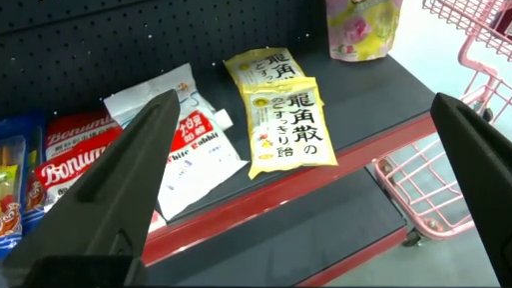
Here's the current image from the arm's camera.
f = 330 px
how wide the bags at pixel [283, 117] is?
12.3 cm

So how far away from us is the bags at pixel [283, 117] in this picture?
53.9 cm

